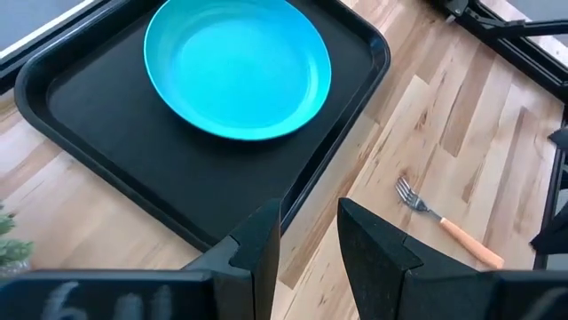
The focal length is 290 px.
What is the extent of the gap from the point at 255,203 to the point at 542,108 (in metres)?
0.637

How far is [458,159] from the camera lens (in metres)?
0.483

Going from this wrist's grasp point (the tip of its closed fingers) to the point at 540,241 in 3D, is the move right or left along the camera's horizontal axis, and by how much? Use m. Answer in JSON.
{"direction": "right", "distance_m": 0.239}

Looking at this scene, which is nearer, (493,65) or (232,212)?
(232,212)

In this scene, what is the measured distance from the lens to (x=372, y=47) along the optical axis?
50.4cm

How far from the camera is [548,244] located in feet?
0.898

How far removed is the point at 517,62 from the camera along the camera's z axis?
1.987 feet

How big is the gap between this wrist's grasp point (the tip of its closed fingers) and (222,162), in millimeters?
277

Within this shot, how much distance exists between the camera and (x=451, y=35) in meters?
0.589

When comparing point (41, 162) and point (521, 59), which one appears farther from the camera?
point (521, 59)

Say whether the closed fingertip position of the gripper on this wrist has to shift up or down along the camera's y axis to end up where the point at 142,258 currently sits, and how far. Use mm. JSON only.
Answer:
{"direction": "down", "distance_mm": 85}

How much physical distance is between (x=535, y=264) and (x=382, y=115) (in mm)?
339

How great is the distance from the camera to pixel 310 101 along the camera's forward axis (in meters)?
0.415

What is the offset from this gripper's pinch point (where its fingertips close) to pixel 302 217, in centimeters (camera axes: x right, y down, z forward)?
(1.1, 5.2, 26.8)

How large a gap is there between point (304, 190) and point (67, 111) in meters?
0.301

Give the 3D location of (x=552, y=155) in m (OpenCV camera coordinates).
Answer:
(0.517, -0.015, 0.552)

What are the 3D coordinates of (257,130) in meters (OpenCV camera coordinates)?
(-0.037, -0.043, 0.379)

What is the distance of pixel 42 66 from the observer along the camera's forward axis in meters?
0.333

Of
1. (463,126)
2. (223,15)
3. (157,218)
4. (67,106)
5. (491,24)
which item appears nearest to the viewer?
(157,218)

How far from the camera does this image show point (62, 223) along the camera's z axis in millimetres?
302

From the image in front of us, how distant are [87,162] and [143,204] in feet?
0.250

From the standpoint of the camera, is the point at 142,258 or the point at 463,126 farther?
the point at 463,126

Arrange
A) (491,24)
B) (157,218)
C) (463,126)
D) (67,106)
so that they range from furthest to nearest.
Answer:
(491,24)
(463,126)
(67,106)
(157,218)

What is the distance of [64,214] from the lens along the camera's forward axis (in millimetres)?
305

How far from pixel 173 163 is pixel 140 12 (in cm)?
22.9

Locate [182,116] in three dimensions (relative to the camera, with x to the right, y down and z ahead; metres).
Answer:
(-0.121, -0.055, 0.336)

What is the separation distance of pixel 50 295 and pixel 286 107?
1.282 feet
